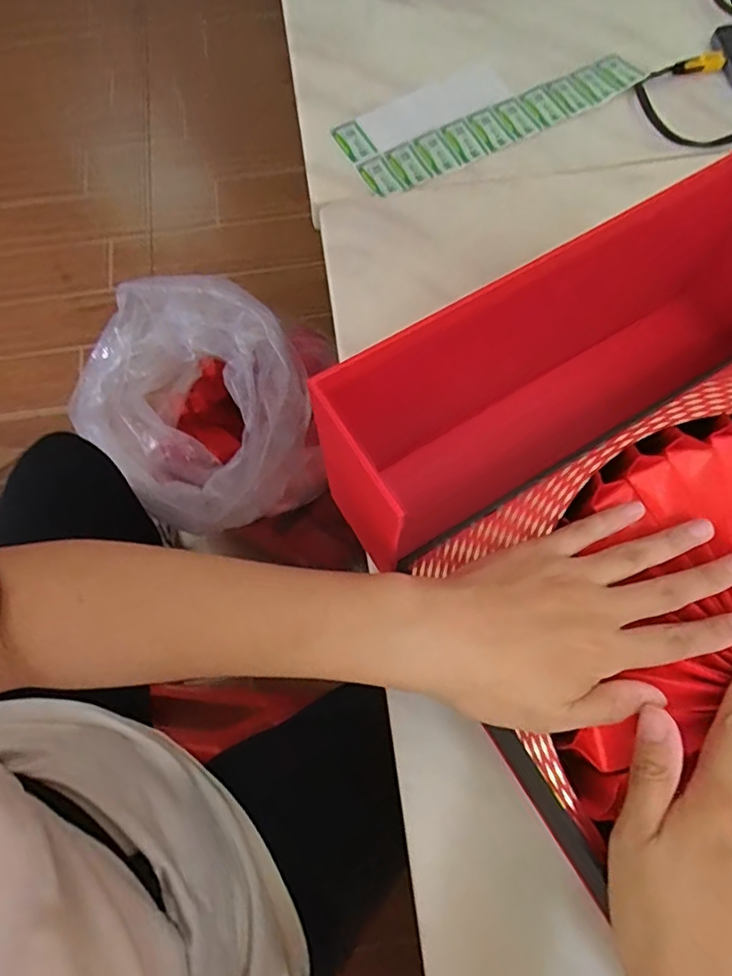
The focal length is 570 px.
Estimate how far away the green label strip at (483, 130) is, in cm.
50.3
